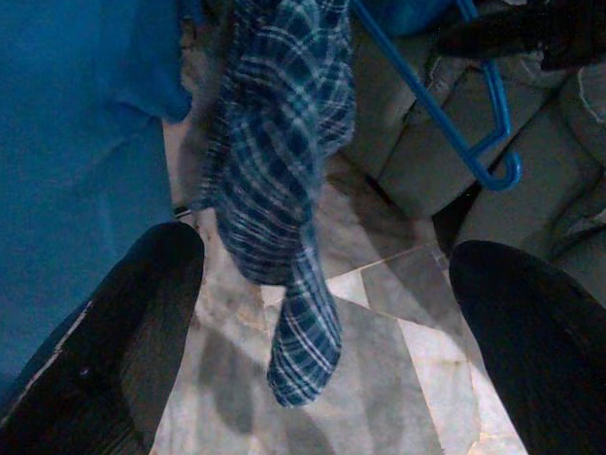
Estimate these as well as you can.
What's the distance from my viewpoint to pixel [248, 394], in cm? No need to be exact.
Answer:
77 centimeters
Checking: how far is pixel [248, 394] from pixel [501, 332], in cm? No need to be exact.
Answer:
77 centimeters
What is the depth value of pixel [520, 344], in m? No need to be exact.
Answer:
0.07 meters
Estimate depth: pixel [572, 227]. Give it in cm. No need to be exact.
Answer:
70 centimeters
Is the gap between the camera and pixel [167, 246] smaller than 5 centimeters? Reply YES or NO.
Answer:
NO
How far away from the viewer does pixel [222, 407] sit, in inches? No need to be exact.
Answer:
29 inches
